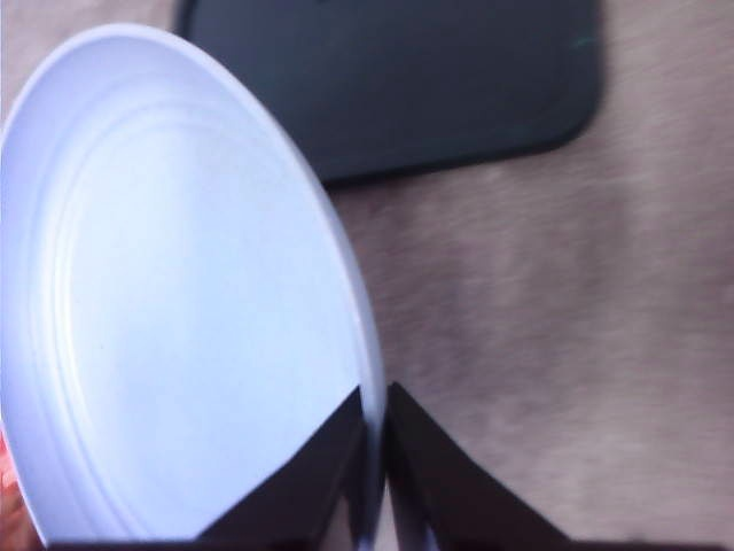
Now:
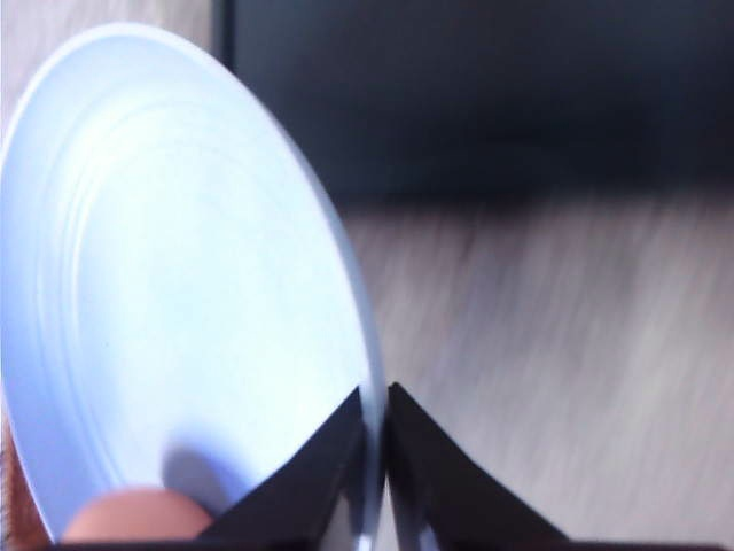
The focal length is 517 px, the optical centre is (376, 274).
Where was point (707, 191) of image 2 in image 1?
[532, 149]
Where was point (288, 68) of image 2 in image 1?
hidden
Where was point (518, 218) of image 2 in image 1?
[409, 190]
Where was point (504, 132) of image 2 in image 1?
[397, 126]
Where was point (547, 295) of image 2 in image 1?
[430, 244]
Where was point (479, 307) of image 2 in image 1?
[379, 263]
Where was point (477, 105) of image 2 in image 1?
[378, 110]
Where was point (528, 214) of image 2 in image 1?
[415, 186]
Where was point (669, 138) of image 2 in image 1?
[506, 117]
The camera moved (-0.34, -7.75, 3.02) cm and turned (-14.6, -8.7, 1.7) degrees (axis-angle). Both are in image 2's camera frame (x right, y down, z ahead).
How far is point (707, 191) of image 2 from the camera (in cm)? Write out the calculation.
Same point in image 1: (532, 149)
Lens distortion: small
Corrected for the turn = (532, 149) rotated by (14.6, 8.7, -1.7) degrees = (639, -24)
Disparity in y = -24 − 191 = -215 px
Pixels from centre = -24 − 274 = -298 px
Depth = (focal length × move down − pixels from centre × move ahead) / disparity = (517 × (-7.75) − (-298) × 3.02) / (-215) = (-4006.75 − (-899.96)) / (-215) = -3106.79 / (-215) = 14.5 cm
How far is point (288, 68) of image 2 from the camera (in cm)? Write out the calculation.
Same point in image 1: hidden, so can't triangulate
Estimated depth ≈ 25.0 cm
